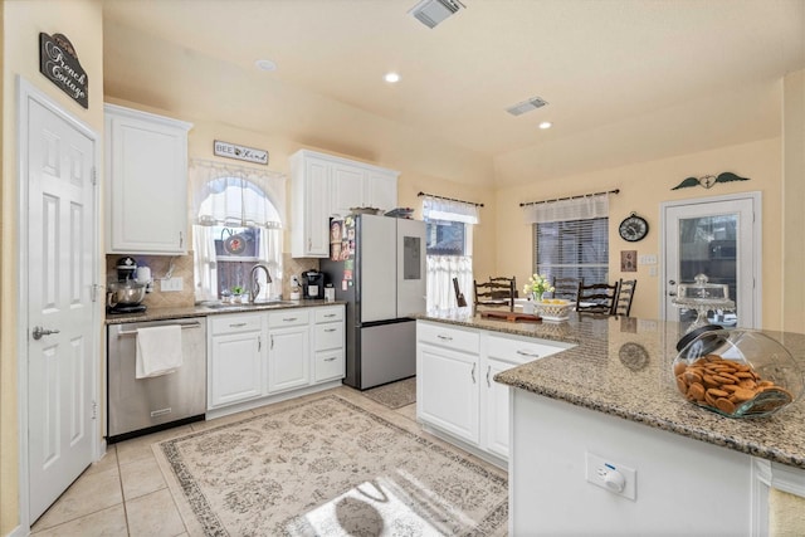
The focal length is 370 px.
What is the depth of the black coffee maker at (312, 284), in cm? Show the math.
Endpoints: (313, 269), (313, 299)
Actual size: about 34.0 cm
Apparent size = 299 - 269 = 30 px
Distance = focal length * actual size / apparent size = 370 * 34.0 / 30 = 419.3 cm
